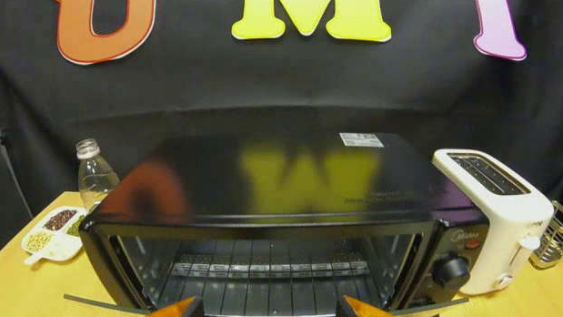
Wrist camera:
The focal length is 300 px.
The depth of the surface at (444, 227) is 17.4 centimeters.
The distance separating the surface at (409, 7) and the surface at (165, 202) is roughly 61.6 centimeters.
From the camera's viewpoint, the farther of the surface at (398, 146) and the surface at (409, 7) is the surface at (409, 7).
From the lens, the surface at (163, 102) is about 55.8 centimeters away.
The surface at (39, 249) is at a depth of 33.7 centimeters.
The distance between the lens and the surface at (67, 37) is 48.6 centimeters.
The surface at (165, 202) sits 20.2 centimeters from the camera.
